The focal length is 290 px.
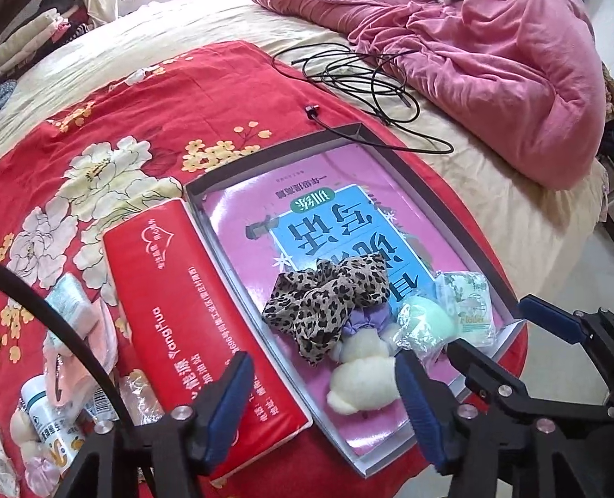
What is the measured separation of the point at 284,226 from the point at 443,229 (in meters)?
0.171

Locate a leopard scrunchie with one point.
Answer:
[325,301]

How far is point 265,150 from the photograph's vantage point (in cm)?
28.9

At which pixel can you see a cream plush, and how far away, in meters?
(362, 374), 0.181 meters

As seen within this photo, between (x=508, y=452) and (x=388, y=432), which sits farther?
(x=388, y=432)

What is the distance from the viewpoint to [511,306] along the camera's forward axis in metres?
0.235

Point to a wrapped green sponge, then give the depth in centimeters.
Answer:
[426, 324], 20.0 centimeters

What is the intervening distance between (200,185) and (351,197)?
16.0 centimetres

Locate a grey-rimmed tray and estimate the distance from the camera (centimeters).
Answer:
(274, 158), 30.5 centimeters

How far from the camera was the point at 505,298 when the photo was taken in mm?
239

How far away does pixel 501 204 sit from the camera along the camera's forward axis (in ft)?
1.121

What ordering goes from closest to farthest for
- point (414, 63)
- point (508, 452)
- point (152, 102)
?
point (508, 452)
point (152, 102)
point (414, 63)

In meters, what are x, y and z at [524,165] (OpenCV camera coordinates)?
(0.353, -0.153, 0.355)

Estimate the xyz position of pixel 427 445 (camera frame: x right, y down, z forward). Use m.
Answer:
(0.038, 0.062, 0.068)

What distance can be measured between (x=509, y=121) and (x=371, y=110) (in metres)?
0.227

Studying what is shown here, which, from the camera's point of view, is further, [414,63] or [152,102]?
[414,63]

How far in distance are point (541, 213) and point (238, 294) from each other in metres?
0.472

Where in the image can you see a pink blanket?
(491, 51)

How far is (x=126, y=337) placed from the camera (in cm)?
20.7

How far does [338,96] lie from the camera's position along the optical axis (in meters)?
0.422

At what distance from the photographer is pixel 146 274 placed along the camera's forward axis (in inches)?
6.17

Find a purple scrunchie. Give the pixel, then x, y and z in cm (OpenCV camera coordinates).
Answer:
(365, 322), at (4.4, 5.5, 20.5)

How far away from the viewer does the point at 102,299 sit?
220mm
